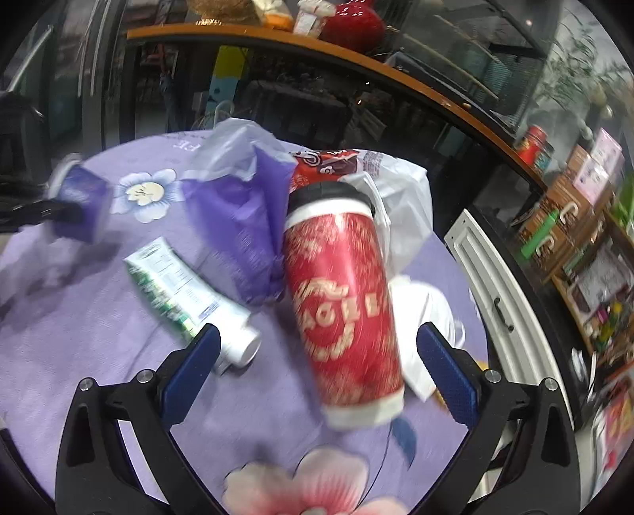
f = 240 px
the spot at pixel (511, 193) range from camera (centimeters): 90.7
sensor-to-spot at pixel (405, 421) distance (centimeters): 18.6
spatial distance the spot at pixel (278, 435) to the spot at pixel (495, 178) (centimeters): 144.1
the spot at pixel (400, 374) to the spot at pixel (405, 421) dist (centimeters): 8.6
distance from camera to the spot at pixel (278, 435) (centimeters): 15.2
